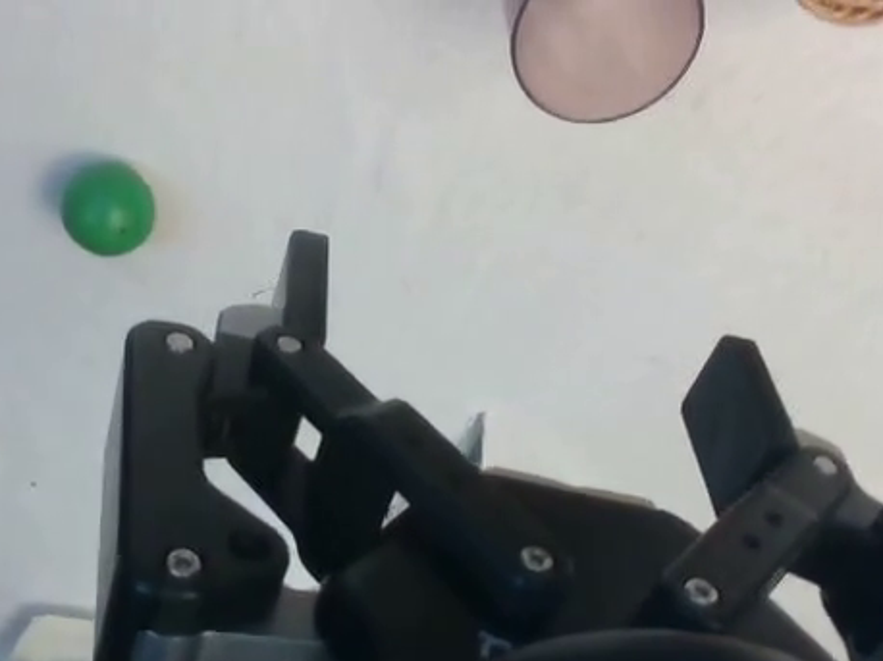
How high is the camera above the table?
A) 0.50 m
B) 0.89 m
A) 0.50 m
